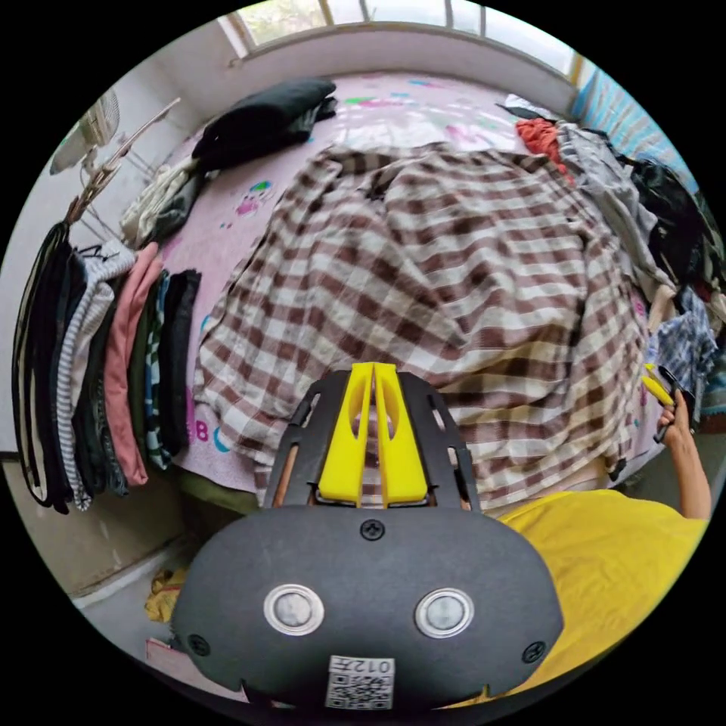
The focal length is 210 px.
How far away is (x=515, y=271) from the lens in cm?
25.4

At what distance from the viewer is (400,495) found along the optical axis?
0.202 ft

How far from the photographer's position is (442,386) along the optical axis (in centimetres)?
25.0

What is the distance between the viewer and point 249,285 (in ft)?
0.979

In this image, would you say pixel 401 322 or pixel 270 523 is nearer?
pixel 270 523

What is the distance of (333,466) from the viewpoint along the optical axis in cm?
6.9

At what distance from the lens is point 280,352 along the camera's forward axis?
29.0 centimetres

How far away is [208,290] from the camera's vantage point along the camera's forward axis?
334mm

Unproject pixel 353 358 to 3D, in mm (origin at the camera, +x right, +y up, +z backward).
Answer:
(-16, 15, -261)

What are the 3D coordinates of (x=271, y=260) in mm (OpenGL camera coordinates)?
(-153, 177, -298)

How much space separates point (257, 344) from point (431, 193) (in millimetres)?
367

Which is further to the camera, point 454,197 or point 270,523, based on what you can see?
point 454,197

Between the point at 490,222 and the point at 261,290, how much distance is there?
15.29 inches

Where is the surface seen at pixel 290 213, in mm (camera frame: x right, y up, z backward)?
(-132, 272, -297)

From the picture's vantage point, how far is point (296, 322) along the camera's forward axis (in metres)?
0.288

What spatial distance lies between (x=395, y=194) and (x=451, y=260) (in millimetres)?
143

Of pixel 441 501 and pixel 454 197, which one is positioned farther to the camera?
pixel 454 197

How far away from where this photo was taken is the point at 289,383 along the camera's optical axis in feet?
0.914

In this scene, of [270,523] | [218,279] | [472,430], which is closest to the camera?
[270,523]

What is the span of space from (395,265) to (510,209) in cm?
27.5

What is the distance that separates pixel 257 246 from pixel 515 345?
41.1 cm

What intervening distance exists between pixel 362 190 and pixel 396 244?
0.153 meters

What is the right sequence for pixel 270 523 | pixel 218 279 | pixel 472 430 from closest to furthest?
pixel 270 523
pixel 472 430
pixel 218 279
